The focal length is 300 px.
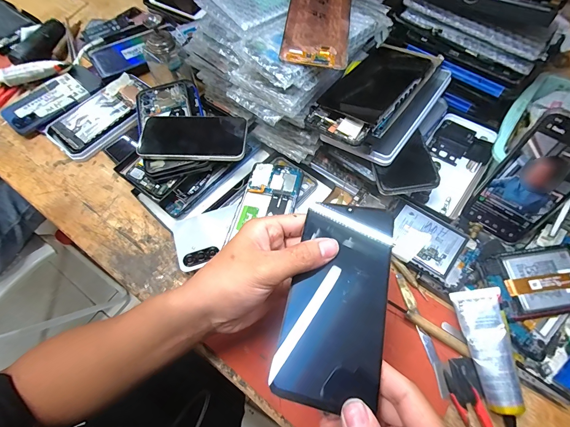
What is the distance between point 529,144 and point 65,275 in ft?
4.139

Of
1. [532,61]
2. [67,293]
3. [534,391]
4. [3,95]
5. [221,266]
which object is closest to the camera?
[221,266]

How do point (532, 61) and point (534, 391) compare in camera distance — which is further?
point (532, 61)

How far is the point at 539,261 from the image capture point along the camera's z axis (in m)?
0.346

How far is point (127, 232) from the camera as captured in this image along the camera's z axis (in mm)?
394

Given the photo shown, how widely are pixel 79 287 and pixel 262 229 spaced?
1.040m

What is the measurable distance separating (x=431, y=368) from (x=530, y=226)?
205 millimetres

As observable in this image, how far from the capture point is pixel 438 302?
35.7cm

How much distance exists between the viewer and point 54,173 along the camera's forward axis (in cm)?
43.2

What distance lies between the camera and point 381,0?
16.41 inches

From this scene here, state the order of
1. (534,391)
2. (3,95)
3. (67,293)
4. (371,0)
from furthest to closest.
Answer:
(67,293) > (3,95) > (371,0) > (534,391)

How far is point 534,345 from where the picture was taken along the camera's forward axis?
12.67 inches

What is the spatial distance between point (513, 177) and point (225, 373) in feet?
1.285

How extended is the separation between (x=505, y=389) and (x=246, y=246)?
0.941 ft

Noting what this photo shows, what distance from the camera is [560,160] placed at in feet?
1.092

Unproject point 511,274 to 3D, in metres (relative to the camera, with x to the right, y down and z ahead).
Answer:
(0.247, 0.067, 0.342)

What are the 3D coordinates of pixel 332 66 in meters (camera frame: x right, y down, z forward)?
(0.049, -0.155, 0.328)

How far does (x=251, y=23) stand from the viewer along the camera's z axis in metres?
0.354

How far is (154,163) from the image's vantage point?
0.399 m

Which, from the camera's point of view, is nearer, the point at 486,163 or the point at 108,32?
the point at 486,163

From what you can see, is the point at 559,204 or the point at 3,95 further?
the point at 3,95

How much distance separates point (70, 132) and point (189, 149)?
21.0cm

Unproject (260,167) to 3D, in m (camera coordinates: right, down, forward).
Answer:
(-0.035, -0.064, 0.425)
